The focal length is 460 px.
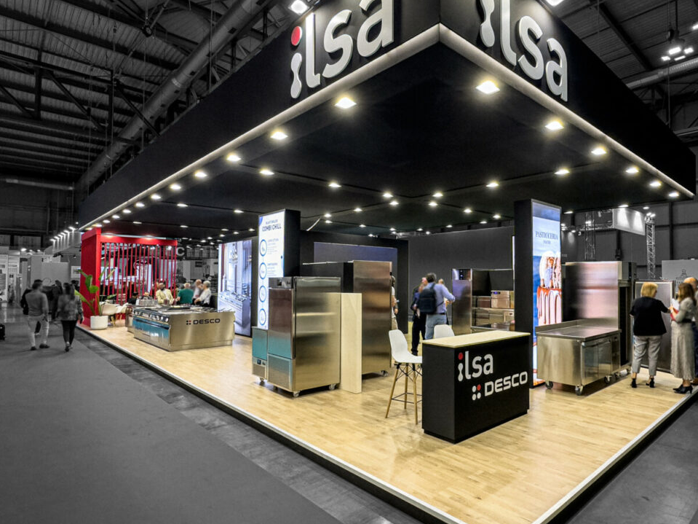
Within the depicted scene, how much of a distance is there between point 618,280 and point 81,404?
292 inches

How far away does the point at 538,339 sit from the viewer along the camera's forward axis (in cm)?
616

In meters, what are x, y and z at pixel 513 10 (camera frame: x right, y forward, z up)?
(1.13, 2.87, 1.72)

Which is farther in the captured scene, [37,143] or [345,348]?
[37,143]

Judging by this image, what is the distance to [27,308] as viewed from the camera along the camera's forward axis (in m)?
10.1

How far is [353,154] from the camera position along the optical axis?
5.27 m

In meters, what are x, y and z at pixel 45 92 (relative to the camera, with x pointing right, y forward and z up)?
(-9.18, 14.77, 5.28)

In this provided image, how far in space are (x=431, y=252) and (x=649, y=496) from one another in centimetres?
1352

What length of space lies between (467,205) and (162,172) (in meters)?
5.73

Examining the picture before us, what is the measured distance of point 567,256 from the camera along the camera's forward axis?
12653mm

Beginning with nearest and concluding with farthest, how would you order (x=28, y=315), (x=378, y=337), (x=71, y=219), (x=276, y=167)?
1. (x=276, y=167)
2. (x=378, y=337)
3. (x=28, y=315)
4. (x=71, y=219)

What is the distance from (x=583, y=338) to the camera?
5667 mm

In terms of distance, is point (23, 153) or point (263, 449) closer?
point (263, 449)

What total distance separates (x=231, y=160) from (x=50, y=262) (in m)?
19.2

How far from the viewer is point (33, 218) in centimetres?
3079

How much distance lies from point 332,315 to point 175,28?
321 inches

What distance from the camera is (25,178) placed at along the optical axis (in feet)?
94.6

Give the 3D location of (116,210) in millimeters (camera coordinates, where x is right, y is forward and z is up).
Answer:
(-4602, 9779, 1084)

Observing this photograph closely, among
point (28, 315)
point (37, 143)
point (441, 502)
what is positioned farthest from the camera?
point (37, 143)

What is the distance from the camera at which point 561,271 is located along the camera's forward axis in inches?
267

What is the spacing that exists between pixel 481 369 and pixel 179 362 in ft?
18.9

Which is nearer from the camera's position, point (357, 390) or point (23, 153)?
point (357, 390)

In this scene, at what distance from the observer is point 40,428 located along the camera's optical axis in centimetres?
517
